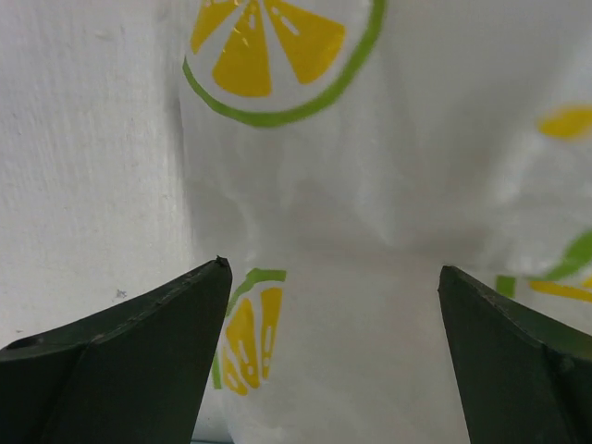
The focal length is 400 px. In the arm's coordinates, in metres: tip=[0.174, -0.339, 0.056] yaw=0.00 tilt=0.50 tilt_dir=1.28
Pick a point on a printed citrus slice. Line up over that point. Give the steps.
Printed citrus slice: pixel (278, 53)
Going straight down, the gripper lands at: (324, 233)
Error right in the picture ≈ -0.015 m
Error up in the picture ≈ 0.075 m
Picture right, in the arm's axes = (cos(yaw), sin(yaw)) = (cos(0.00), sin(0.00)) = (1.000, 0.000)
Picture up, in the arm's axes = (-sin(yaw), cos(yaw)) = (0.000, 1.000)
Move = error right × picture right + error up × picture up = -0.015 × (1.000, 0.000) + 0.075 × (0.000, 1.000) = (-0.015, 0.075) m
Target = tip + move = (0.174, -0.339) + (-0.015, 0.075) = (0.159, -0.264) m
Length of the move = √((-0.015)² + 0.075²) = 0.076 m
Lined up to begin with (within 0.02 m)? 0.076 ≥ 0.02, so no
